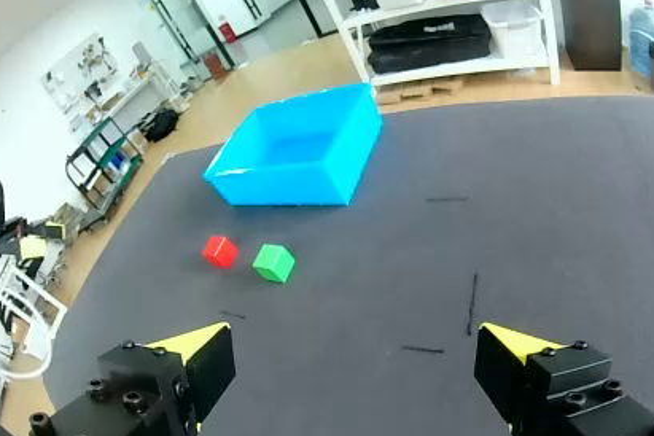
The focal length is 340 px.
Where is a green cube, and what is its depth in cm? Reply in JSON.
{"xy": [274, 263], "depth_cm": 35.0}
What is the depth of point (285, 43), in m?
3.715
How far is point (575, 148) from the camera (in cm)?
32.8
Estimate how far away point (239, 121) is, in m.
2.675
